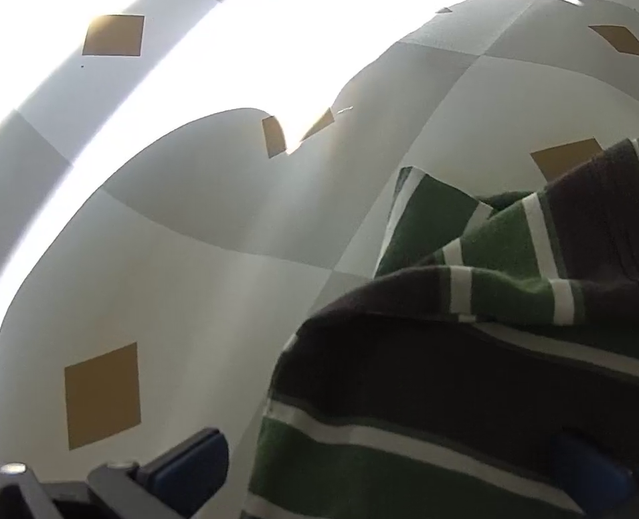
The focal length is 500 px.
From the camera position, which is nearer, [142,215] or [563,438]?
[563,438]

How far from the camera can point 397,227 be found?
180 millimetres

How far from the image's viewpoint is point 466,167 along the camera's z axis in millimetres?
222

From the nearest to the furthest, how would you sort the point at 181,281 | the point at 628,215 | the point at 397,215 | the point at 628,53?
1. the point at 628,215
2. the point at 397,215
3. the point at 181,281
4. the point at 628,53

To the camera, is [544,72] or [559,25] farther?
[559,25]

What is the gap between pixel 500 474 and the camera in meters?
0.122

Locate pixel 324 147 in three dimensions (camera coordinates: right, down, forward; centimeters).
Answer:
(0.2, -6.1, 26.7)

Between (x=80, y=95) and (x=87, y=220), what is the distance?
0.093 meters

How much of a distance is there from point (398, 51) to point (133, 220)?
19.9cm

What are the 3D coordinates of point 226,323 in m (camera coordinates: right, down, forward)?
(-0.042, 0.028, 0.218)

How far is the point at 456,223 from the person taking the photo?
179mm

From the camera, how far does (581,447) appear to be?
109 millimetres

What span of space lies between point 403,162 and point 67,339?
189mm

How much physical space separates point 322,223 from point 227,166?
0.089m

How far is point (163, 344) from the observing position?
22.7 centimetres

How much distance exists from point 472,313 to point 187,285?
152 mm

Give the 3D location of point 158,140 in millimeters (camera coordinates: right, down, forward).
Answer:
(-101, -75, 295)

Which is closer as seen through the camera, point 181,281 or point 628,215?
point 628,215

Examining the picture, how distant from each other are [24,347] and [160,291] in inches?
3.21

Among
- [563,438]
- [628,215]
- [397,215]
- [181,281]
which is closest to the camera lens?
[563,438]

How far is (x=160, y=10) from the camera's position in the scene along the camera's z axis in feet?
1.126

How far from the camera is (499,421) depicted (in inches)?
5.08

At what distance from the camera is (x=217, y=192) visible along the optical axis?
276 millimetres
